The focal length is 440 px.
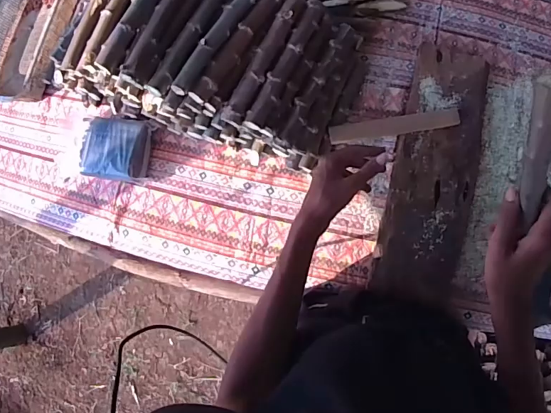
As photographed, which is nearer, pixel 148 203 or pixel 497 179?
pixel 497 179

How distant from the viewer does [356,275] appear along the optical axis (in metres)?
0.665

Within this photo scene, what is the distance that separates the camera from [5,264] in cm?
173.6

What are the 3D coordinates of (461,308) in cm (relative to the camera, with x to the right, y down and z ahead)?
(29.0, 16.6, 63.4)

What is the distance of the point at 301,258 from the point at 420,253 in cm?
21.3

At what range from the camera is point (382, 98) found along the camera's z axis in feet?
2.245

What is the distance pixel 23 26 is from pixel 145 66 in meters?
0.578

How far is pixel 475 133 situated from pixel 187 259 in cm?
51.3

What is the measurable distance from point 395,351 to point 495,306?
0.115 meters

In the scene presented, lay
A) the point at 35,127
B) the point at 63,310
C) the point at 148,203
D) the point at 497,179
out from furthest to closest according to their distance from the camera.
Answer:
the point at 63,310
the point at 35,127
the point at 148,203
the point at 497,179

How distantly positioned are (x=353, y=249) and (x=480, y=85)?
340 mm

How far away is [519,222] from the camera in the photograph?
379mm

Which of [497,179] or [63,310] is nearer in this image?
[497,179]

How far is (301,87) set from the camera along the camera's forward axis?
2.006 feet

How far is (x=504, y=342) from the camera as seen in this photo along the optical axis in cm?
39.7

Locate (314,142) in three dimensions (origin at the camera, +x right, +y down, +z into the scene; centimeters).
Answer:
(5.9, -9.6, 65.6)

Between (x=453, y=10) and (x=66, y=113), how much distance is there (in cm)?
76.6

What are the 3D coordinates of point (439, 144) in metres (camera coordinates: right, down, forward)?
(0.254, -0.096, 0.639)

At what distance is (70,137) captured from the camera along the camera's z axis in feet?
2.541

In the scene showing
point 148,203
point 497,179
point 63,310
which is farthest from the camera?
point 63,310

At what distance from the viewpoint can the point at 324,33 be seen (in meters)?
0.609

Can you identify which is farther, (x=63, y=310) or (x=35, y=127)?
(x=63, y=310)

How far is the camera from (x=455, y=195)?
2.073 ft
